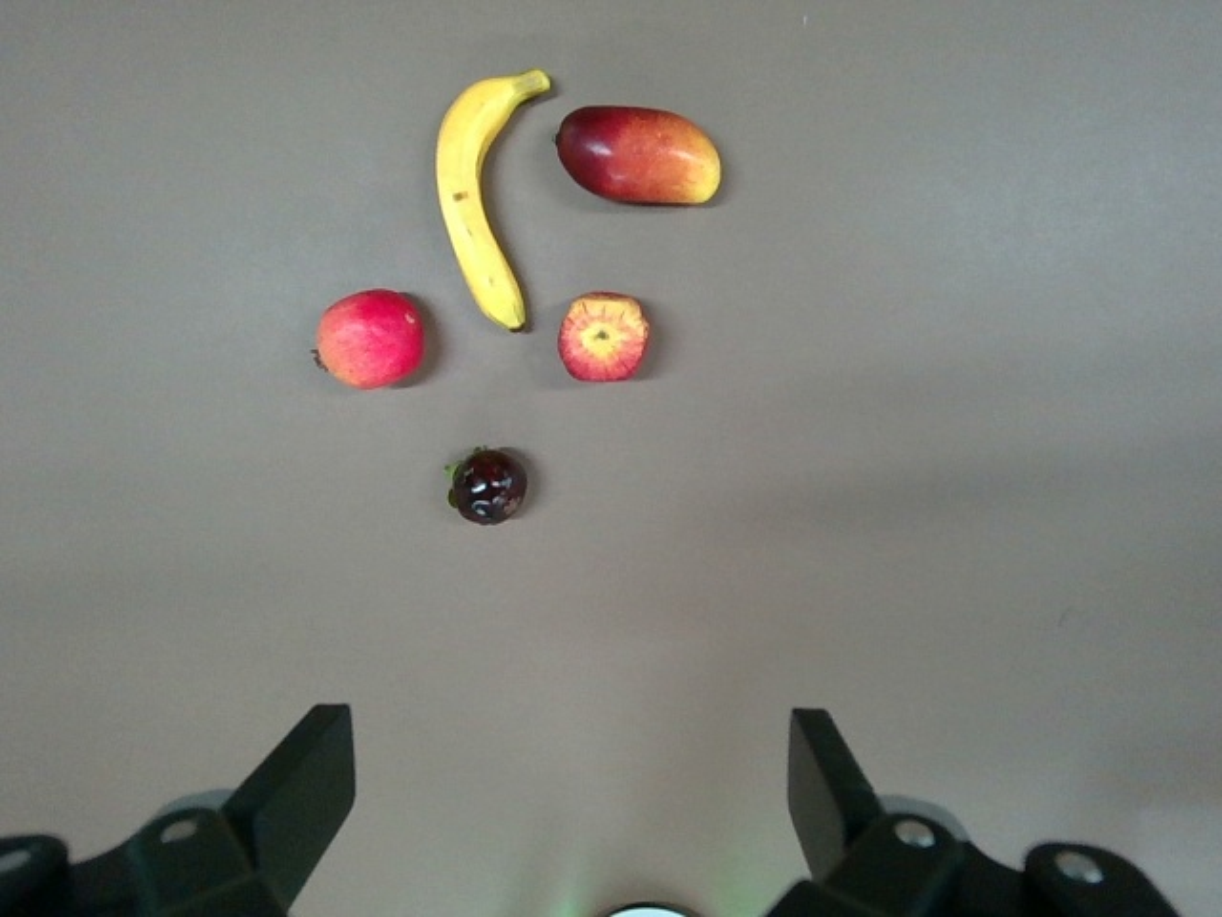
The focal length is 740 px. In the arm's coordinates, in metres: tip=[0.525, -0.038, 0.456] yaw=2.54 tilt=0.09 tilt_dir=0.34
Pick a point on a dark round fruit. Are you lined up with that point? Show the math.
Dark round fruit: pixel (489, 478)
Where the gripper would land: (635, 451)
Error right in the picture ≈ -0.113 m
Error up in the picture ≈ -0.014 m
Picture right, in the arm's axes = (cos(yaw), sin(yaw)) = (cos(2.54), sin(2.54)) = (-0.824, 0.566)
Picture up, in the arm's axes = (-sin(yaw), cos(yaw)) = (-0.566, -0.824)
Move = error right * picture right + error up * picture up = -0.113 * (-0.824, 0.566) + (-0.014) * (-0.566, -0.824) = (0.101, -0.052) m
New position = tip + move = (0.525, -0.038) + (0.101, -0.052) = (0.626, -0.090) m
Length of the move = sqrt(0.101^2 + (-0.052)^2) = 0.114 m
Lined up (within 0.02 m)? 0.114 >= 0.02, so no
